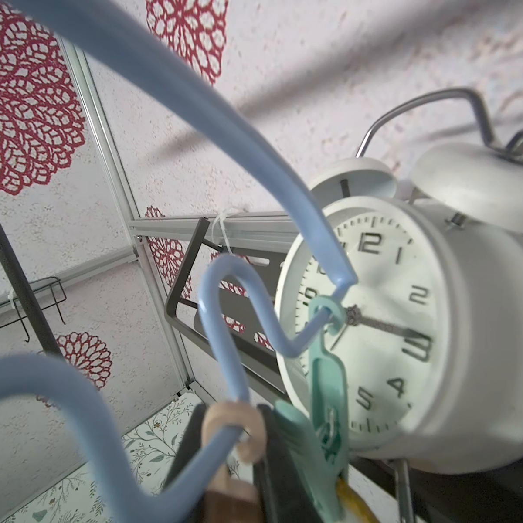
the white clock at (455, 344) depth value (centimetres)	9
the white clock horizontal offset from tool tip (centimetres; positive means right)	7
wrist image vertical delta from the gripper axis to the white clock (centimetres; positive means up)	3
